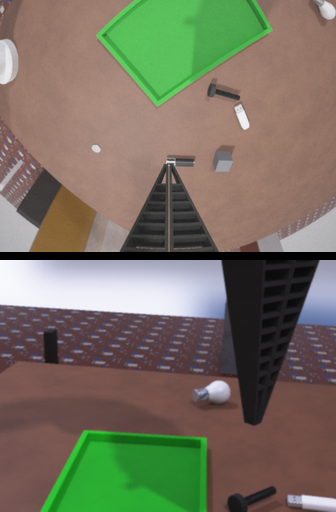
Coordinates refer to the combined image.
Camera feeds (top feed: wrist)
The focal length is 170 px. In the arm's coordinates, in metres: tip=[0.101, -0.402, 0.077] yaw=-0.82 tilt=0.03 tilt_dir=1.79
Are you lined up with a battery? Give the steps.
Battery: at (180, 162)
Where the gripper would land: (170, 113)
Offset right in the picture ≈ 0.019 m
Offset up in the picture ≈ -0.090 m
Picture right, in the arm's axes = (cos(yaw), sin(yaw)) = (cos(-0.82), sin(-0.82)) = (0.682, -0.731)
Picture up, in the arm's axes = (-sin(yaw), cos(yaw)) = (0.731, 0.682)
Move = offset right * picture right + offset up * picture up = 0.019 * (0.682, -0.731) + (-0.090) * (0.731, 0.682) = (-0.053, -0.075) m
Goal = tip + move = (0.101, -0.402) + (-0.053, -0.075) = (0.048, -0.477) m
Distance to move = sqrt((-0.053)^2 + (-0.075)^2) = 0.092 m
Lined up (within 0.02 m)? 0.092 >= 0.02, so no
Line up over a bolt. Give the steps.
Bolt: at (213, 91)
Where the gripper would land: (170, 113)
Offset right in the picture ≈ 0.060 m
Offset up in the picture ≈ 0.044 m
Picture right, in the arm's axes = (cos(yaw), sin(yaw)) = (cos(-0.82), sin(-0.82)) = (0.682, -0.731)
Picture up, in the arm's axes = (-sin(yaw), cos(yaw)) = (0.731, 0.682)
Move = offset right * picture right + offset up * picture up = 0.060 * (0.682, -0.731) + 0.044 * (0.731, 0.682) = (0.073, -0.014) m
Goal = tip + move = (0.101, -0.402) + (0.073, -0.014) = (0.174, -0.416) m
Distance to move = sqrt(0.073^2 + (-0.014)^2) = 0.074 m
Lined up already (within 0.02 m)? 0.074 >= 0.02, so no
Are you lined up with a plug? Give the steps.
Plug: at (241, 116)
Where the gripper would land: (170, 113)
Offset right in the picture ≈ 0.115 m
Offset up in the picture ≈ 0.000 m
Picture right, in the arm's axes = (cos(yaw), sin(yaw)) = (cos(-0.82), sin(-0.82)) = (0.682, -0.731)
Picture up, in the arm's axes = (-sin(yaw), cos(yaw)) = (0.731, 0.682)
Move = offset right * picture right + offset up * picture up = 0.115 * (0.682, -0.731) + 0.000 * (0.731, 0.682) = (0.078, -0.084) m
Goal = tip + move = (0.101, -0.402) + (0.078, -0.084) = (0.179, -0.486) m
Distance to move = sqrt(0.078^2 + (-0.084)^2) = 0.115 m
Lined up (within 0.02 m)? 0.115 >= 0.02, so no
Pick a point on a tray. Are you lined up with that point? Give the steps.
Tray: at (180, 39)
Where the gripper would land: (170, 113)
Offset right in the picture ≈ 0.013 m
Offset up in the picture ≈ 0.111 m
Picture right, in the arm's axes = (cos(yaw), sin(yaw)) = (cos(-0.82), sin(-0.82)) = (0.682, -0.731)
Picture up, in the arm's axes = (-sin(yaw), cos(yaw)) = (0.731, 0.682)
Move = offset right * picture right + offset up * picture up = 0.013 * (0.682, -0.731) + 0.111 * (0.731, 0.682) = (0.090, 0.066) m
Goal = tip + move = (0.101, -0.402) + (0.090, 0.066) = (0.191, -0.336) m
Distance to move = sqrt(0.090^2 + 0.066^2) = 0.112 m
Lined up (within 0.02 m)? 0.112 >= 0.02, so no
